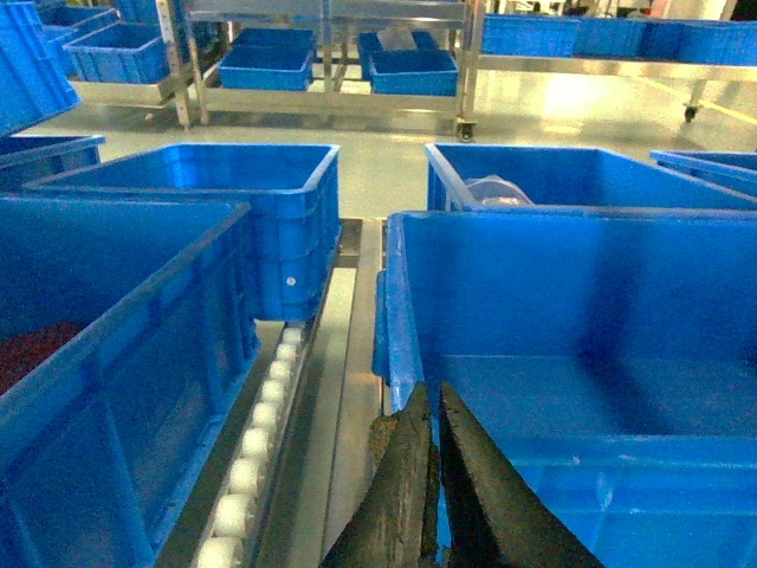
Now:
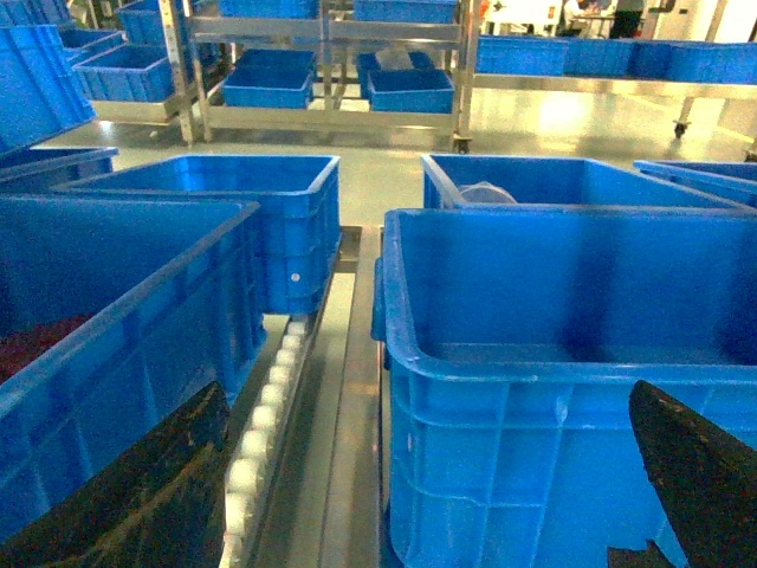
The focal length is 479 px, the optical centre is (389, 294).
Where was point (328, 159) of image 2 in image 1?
[327, 148]
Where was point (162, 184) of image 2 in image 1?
[150, 176]
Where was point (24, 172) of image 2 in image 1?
[1, 163]
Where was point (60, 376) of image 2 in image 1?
out of view
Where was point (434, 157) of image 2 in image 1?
[440, 148]
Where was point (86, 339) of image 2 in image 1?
[28, 397]
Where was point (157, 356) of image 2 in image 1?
[128, 395]
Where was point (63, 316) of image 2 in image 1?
[41, 324]
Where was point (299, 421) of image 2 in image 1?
[295, 440]
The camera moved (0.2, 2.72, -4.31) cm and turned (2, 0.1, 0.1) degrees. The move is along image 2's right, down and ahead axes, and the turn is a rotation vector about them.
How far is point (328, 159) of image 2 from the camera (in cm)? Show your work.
In image 1: (327, 148)
Lens distortion: small
Without the rotation = (327, 148) rotated by (-2, -0.1, -0.1) degrees = (327, 166)
Parallax in y = 166 - 159 = 7 px, too small to triangulate
Estimated depth ≈ 95.8 cm
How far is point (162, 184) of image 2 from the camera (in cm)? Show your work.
In image 1: (150, 176)
Lens distortion: small
Without the rotation = (150, 176) rotated by (-2, -0.1, -0.1) degrees = (151, 194)
Parallax in x = 151 - 162 = -11 px
Pixels from centre = 151 - 389 = -238 px
Depth = (focal length · move right - pixels from centre · move ahead) / parallax = (479 · 0.2 - (-238) · (-4.31)) / (-11) = (95.8 - 1025.78) / (-11) = -929.98 / (-11) = 84.5 cm
